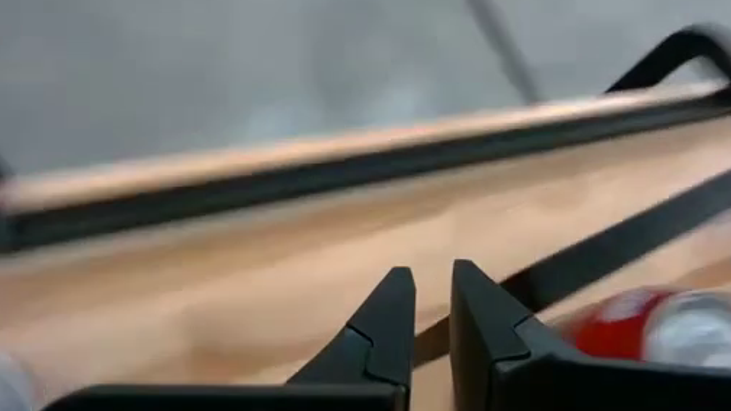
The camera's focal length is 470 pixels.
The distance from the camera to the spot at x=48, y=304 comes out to 24 cm.
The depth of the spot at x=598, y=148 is 39 cm.
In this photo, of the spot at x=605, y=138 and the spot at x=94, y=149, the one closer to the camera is the spot at x=605, y=138.
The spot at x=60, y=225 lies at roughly 25 cm from the camera.
